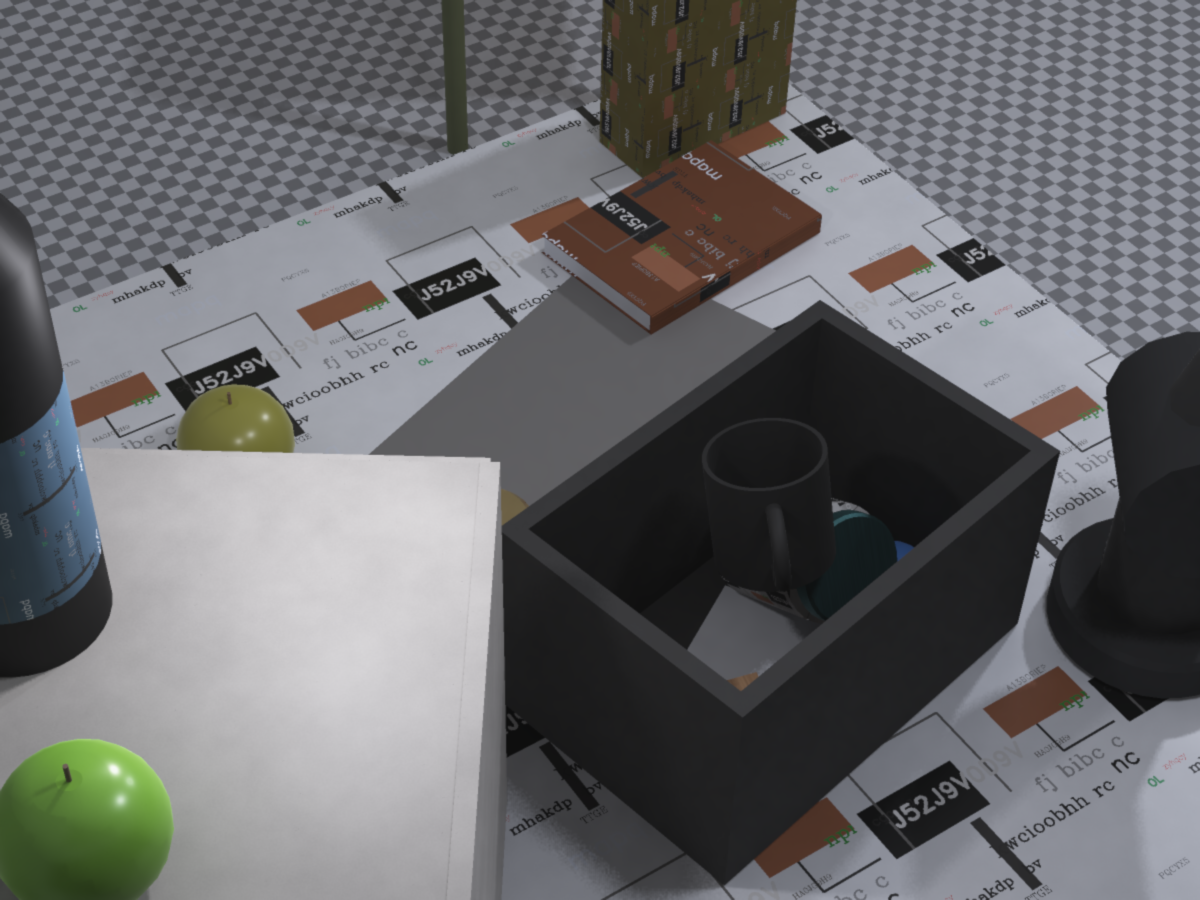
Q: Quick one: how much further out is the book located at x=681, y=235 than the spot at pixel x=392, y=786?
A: 0.73 meters
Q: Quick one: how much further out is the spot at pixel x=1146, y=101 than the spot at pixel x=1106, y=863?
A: 1.61 meters
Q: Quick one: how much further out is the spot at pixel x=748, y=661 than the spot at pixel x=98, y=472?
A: 0.30 meters
